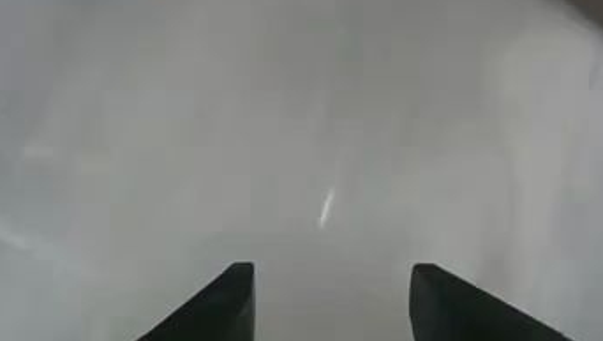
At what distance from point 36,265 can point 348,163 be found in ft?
0.295

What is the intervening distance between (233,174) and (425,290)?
0.072 meters

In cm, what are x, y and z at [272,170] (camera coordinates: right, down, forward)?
(-0.8, 0.0, 15.1)

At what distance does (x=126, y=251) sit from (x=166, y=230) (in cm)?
1.2

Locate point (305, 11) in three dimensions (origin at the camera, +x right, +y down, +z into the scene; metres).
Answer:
(0.001, -0.045, 0.164)

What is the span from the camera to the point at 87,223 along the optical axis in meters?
0.155

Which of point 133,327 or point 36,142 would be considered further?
point 36,142

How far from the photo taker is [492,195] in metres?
0.141

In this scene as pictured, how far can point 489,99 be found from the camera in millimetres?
148

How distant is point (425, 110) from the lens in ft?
0.491

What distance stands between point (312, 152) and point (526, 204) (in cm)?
5.4

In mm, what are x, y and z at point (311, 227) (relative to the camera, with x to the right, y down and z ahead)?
(2, 14, 145)

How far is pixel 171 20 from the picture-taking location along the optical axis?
0.557ft

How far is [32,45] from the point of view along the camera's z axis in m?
0.175

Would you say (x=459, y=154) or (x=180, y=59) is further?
(x=180, y=59)

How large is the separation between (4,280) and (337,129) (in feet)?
0.330

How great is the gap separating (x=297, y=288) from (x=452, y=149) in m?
0.052

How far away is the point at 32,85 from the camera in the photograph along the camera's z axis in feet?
0.561

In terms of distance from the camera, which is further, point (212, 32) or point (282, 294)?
point (212, 32)

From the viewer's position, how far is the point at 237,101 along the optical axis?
0.159 metres

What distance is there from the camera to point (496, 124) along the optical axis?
146 mm
